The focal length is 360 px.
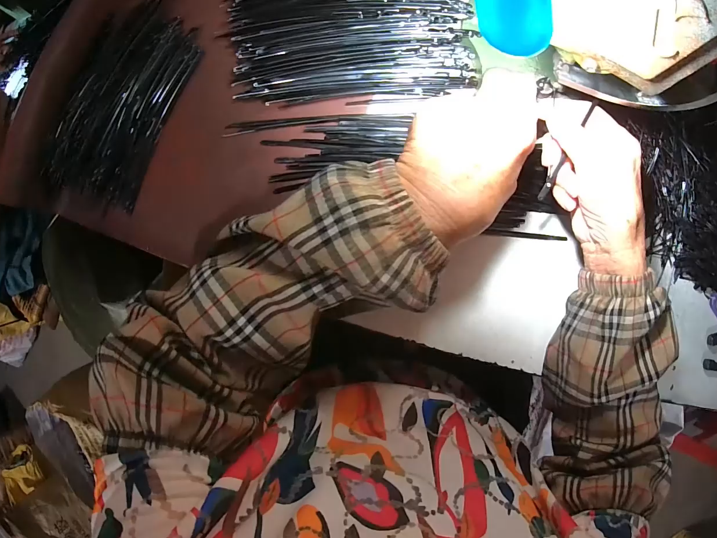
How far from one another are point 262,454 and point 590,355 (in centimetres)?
23.7

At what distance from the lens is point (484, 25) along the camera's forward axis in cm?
9.6

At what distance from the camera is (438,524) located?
0.609 ft

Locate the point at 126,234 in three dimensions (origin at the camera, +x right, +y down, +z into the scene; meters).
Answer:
(-0.251, -0.037, 0.321)

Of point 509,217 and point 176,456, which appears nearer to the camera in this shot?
point 176,456

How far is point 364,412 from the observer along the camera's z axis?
309 millimetres

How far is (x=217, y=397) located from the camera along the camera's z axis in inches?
8.18

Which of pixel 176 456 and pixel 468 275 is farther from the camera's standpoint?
pixel 468 275

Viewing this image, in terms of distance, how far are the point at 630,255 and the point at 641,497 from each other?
19.0 cm

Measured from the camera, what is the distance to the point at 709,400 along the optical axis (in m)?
0.26

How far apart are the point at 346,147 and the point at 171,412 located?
24.1 cm

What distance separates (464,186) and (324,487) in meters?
0.20

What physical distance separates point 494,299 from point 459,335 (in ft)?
0.14

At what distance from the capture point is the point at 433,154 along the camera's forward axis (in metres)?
0.19

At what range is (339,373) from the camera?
41.1 centimetres

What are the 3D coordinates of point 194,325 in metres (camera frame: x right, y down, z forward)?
(-0.101, 0.033, 0.198)

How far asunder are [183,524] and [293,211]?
0.18 metres

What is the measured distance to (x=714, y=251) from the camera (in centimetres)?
23.3

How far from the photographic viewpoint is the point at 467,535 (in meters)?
0.17

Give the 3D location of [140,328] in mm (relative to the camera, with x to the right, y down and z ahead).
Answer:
(-129, 33, 178)
